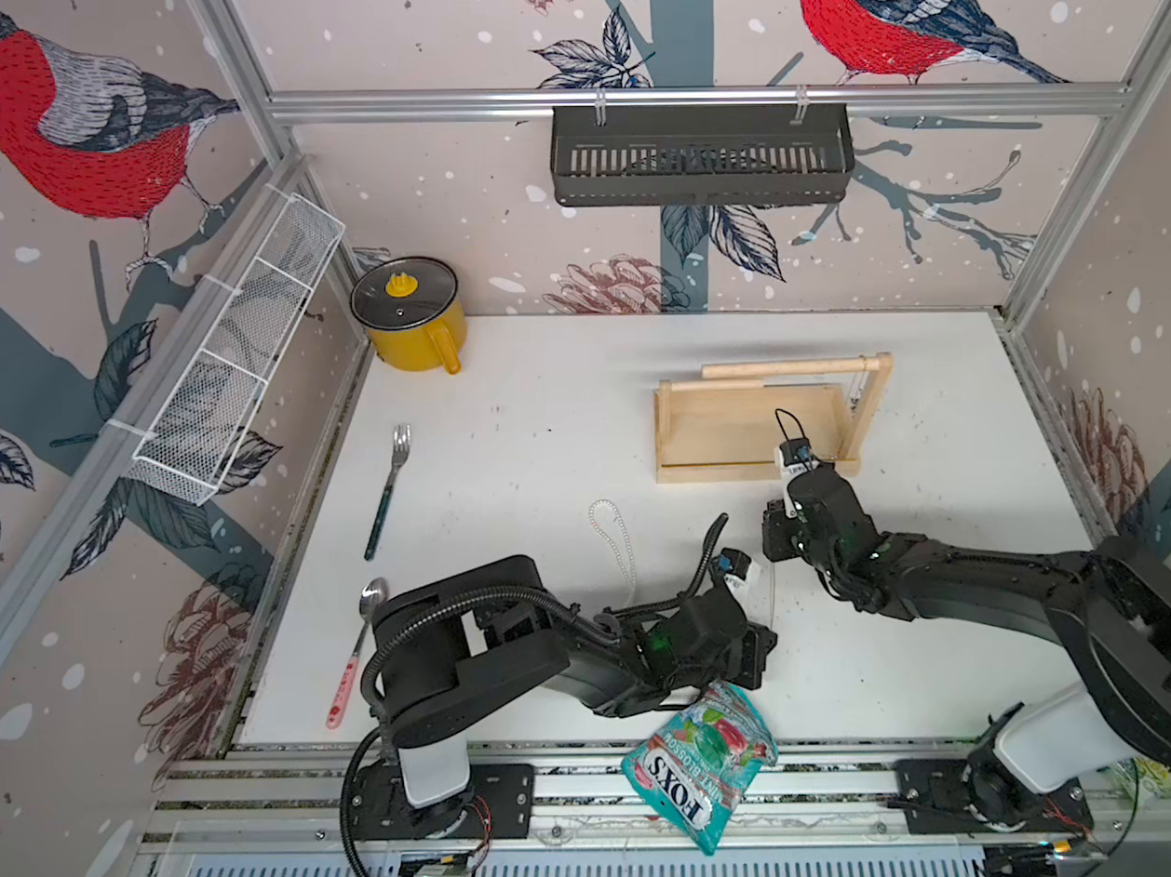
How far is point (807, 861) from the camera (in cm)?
71.6
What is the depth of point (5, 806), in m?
0.59
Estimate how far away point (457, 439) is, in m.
1.06
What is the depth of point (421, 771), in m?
0.58
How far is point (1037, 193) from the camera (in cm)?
107.7
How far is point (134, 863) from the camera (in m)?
0.72
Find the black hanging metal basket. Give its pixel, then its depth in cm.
(642, 156), 107.7 cm
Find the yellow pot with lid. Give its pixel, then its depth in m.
(412, 312), 1.077 m
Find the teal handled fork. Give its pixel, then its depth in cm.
(402, 433), 105.5 cm
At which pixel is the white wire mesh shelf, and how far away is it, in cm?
(193, 440), 80.1 cm
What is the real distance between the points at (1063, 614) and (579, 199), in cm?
72.2
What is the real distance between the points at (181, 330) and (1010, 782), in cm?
96.5
